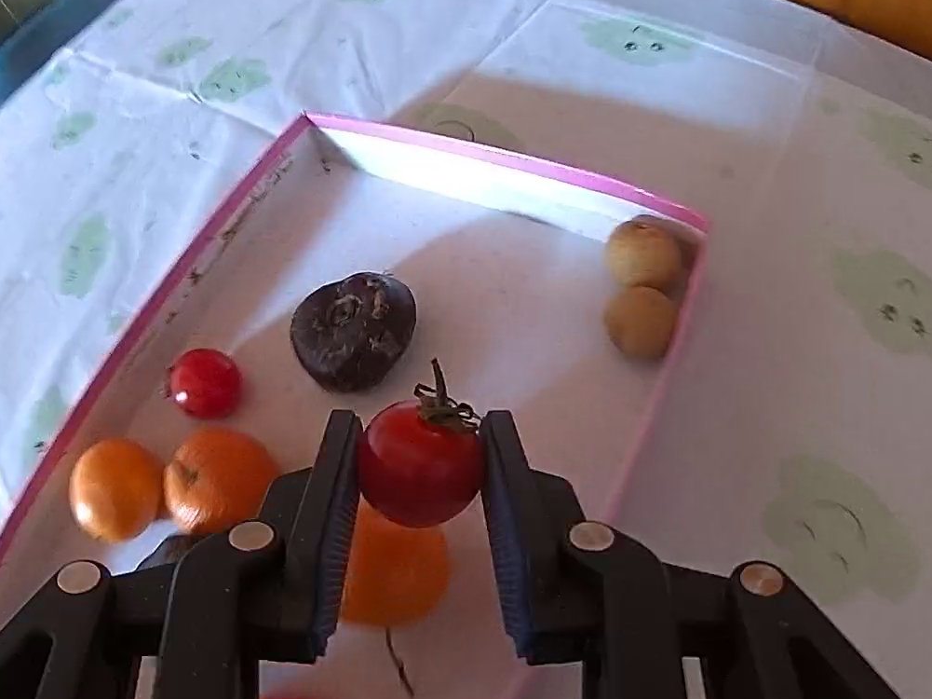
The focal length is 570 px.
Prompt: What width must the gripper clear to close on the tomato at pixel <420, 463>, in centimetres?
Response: About 2.9 centimetres

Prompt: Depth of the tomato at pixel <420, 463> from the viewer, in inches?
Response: About 4.1 inches

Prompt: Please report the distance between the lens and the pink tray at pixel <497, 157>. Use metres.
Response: About 0.216 metres

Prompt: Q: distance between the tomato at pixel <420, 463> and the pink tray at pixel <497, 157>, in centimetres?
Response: About 14.0 centimetres

